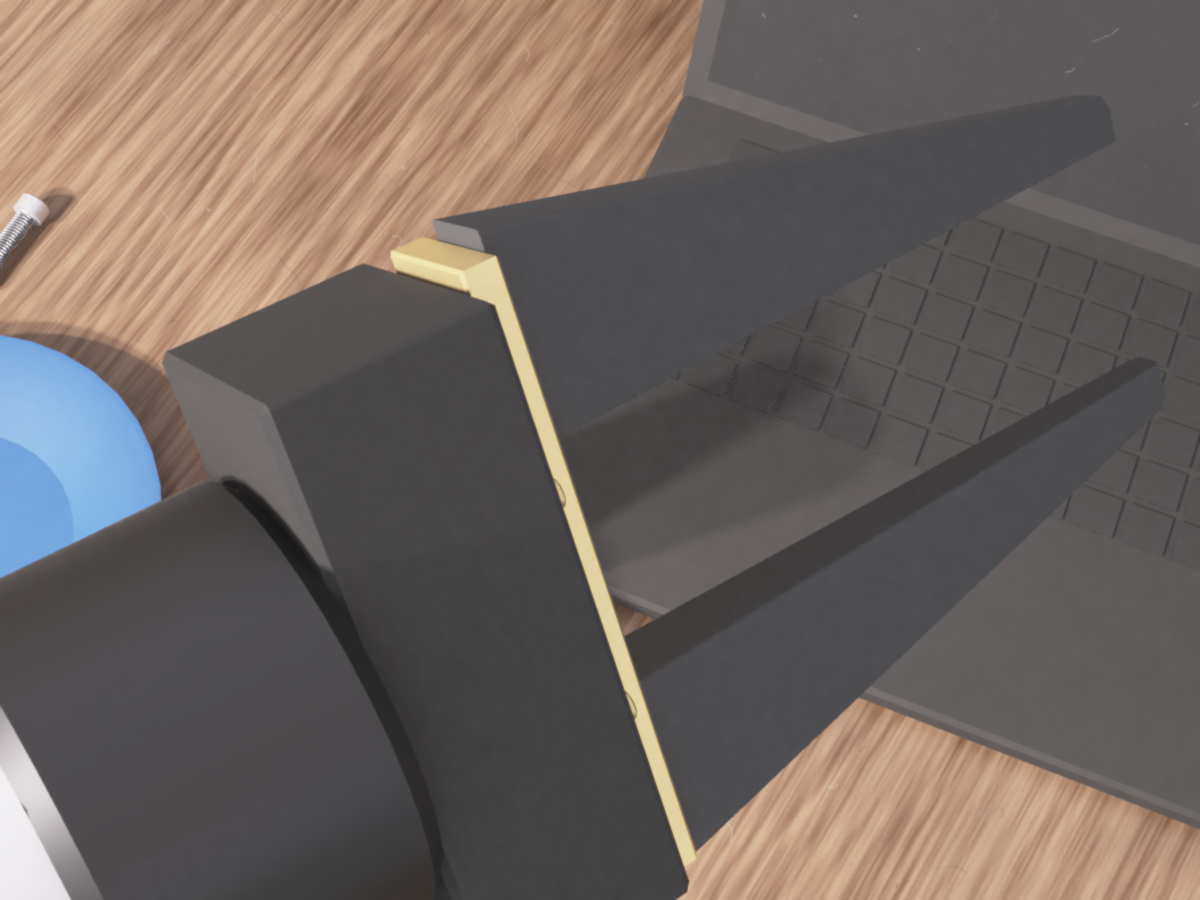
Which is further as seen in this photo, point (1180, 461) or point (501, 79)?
point (501, 79)

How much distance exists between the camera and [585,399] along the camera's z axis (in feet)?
0.85

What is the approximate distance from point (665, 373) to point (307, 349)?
54mm

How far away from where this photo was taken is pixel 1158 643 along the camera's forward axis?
0.67 m

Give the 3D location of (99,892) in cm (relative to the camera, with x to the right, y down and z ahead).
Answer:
(-5.6, 5.0, 21.1)

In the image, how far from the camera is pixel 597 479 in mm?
695

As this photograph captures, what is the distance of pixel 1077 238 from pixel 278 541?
564 mm

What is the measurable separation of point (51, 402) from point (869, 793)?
0.34 m

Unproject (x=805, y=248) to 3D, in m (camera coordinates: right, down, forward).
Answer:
(0.030, -0.029, 0.274)

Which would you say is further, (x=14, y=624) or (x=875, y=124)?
(x=875, y=124)

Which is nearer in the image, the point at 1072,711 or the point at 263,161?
the point at 1072,711

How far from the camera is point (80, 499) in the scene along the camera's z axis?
27.41 inches

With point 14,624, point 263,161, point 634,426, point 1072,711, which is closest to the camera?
point 14,624

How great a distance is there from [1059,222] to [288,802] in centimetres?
58.1

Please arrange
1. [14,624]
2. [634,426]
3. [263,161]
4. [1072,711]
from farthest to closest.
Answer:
[263,161]
[634,426]
[1072,711]
[14,624]

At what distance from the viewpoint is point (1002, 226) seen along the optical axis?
29.17 inches

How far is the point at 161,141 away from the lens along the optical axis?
77.1 cm

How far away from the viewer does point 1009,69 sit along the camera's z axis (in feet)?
2.34

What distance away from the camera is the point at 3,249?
2.428 feet

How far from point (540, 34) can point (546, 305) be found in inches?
22.22

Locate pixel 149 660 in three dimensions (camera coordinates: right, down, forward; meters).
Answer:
(-0.053, 0.025, 0.220)

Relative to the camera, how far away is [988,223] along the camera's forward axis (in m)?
0.74
